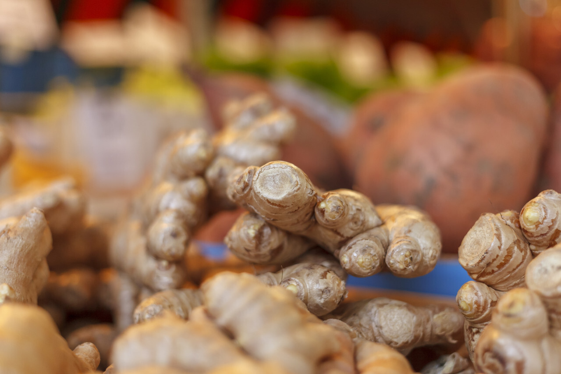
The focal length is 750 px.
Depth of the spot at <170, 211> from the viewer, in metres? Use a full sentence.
From the lens, the spot at <170, 211> is about 0.396 metres away.
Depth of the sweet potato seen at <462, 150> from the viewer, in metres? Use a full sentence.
From the lens, the sweet potato seen at <462, 150> is about 0.472 metres away.
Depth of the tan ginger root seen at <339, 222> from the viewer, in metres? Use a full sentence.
From the lens, the tan ginger root seen at <339, 222> is about 0.345 metres away.
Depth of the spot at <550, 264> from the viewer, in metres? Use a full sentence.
From the lens, the spot at <550, 264> is about 0.289 metres away.
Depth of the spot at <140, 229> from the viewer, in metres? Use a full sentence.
From the lens, the spot at <140, 229> is about 0.432 metres away.
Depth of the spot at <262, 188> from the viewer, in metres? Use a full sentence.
From the lens, the spot at <262, 188> is about 0.331 metres away.
